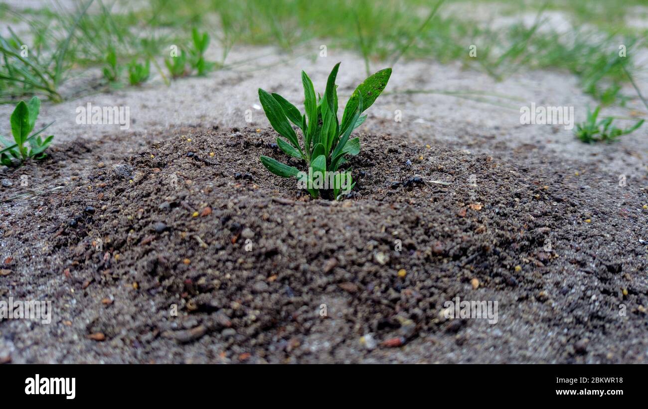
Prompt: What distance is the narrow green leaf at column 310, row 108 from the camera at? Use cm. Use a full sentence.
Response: The distance from the camera to the narrow green leaf at column 310, row 108 is 34.3 cm.

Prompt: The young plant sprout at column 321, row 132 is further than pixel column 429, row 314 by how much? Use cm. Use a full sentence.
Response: The difference in camera distance, the young plant sprout at column 321, row 132 minus pixel column 429, row 314, is 6.3 cm.

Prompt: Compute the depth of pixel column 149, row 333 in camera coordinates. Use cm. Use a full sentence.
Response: Pixel column 149, row 333 has a depth from the camera of 28.0 cm.

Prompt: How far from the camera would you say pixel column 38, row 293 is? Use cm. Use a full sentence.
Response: The depth of pixel column 38, row 293 is 30.0 cm.

